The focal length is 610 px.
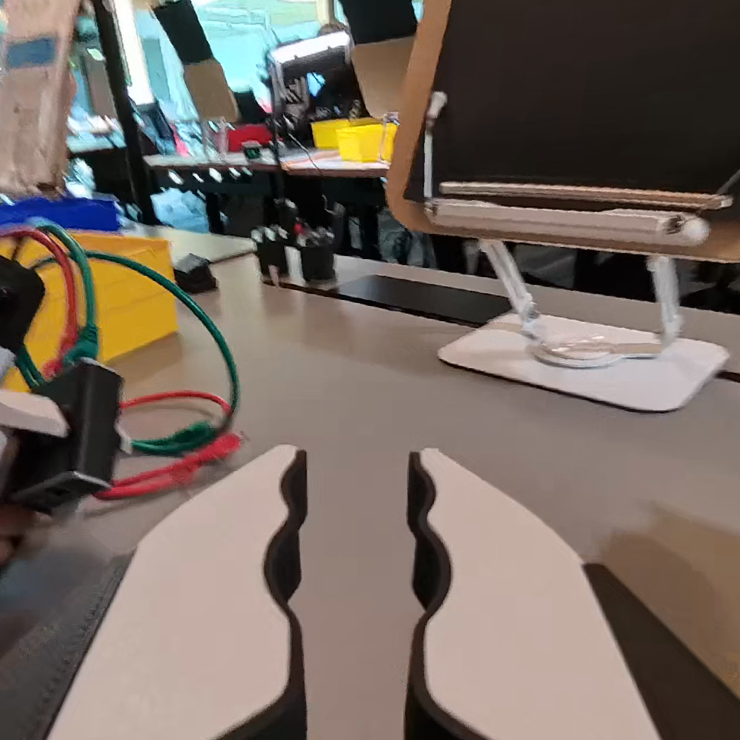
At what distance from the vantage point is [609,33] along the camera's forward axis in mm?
480

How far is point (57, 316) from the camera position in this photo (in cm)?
65.3

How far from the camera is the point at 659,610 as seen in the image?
28.7cm

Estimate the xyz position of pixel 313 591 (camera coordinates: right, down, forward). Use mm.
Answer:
(-31, 123, 315)

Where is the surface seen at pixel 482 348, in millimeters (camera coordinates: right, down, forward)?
(112, -12, 627)

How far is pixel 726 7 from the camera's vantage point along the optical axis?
43.3cm

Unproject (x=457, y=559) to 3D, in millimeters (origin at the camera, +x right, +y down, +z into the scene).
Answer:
(14, 31, 92)

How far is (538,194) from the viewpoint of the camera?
1.609 ft

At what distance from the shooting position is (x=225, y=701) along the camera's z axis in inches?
2.58

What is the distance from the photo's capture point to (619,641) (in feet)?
0.25

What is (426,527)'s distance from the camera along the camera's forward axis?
0.10m

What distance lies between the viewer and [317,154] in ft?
9.62
